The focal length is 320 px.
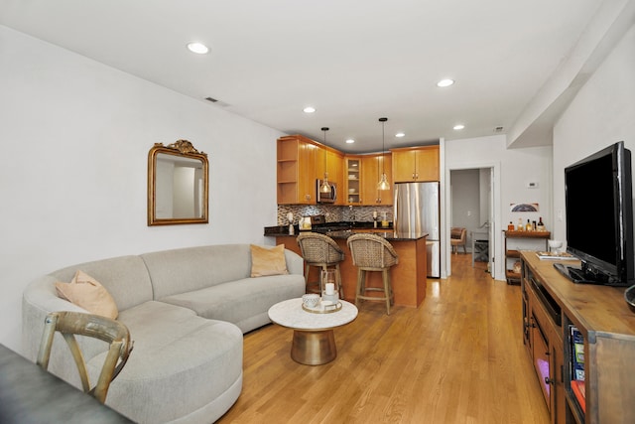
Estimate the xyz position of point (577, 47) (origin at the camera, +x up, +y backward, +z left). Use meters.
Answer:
(1.27, -2.47, -2.01)

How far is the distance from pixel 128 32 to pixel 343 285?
369 cm

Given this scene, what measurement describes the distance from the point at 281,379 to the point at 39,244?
2.11 meters

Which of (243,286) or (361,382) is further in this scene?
(243,286)

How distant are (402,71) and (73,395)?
316 centimetres

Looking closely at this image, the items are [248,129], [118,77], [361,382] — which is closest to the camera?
[361,382]

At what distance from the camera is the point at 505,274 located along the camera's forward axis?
5.44m

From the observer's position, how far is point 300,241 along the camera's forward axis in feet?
13.9

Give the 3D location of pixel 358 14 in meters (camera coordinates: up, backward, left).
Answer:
(1.30, -2.11, -0.27)

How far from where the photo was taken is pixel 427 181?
233 inches

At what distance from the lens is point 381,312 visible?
3902 millimetres

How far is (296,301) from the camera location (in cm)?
300

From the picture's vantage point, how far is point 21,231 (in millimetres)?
2354

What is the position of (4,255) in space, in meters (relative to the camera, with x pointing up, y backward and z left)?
(-0.31, -2.26, 2.21)

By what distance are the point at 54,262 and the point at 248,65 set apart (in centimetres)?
228

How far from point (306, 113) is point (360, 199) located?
9.63ft

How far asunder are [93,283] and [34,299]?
1.28 feet

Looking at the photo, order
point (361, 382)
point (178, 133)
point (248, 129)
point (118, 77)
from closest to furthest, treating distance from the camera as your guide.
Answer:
point (361, 382) → point (118, 77) → point (178, 133) → point (248, 129)

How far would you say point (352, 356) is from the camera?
2.71 metres

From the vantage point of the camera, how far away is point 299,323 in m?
2.44

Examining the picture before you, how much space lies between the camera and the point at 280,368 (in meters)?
2.52

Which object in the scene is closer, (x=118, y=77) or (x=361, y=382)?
(x=361, y=382)

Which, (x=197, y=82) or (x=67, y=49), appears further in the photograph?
(x=197, y=82)
